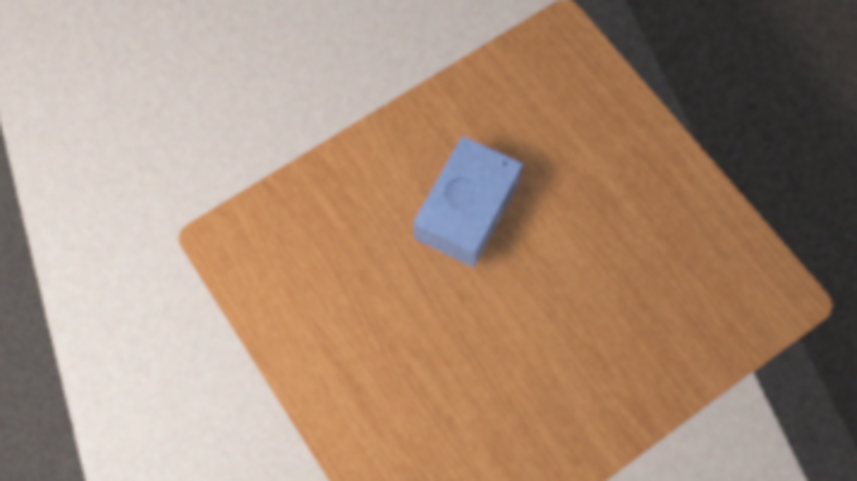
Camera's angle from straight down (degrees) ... 20
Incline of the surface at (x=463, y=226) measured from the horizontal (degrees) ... 0
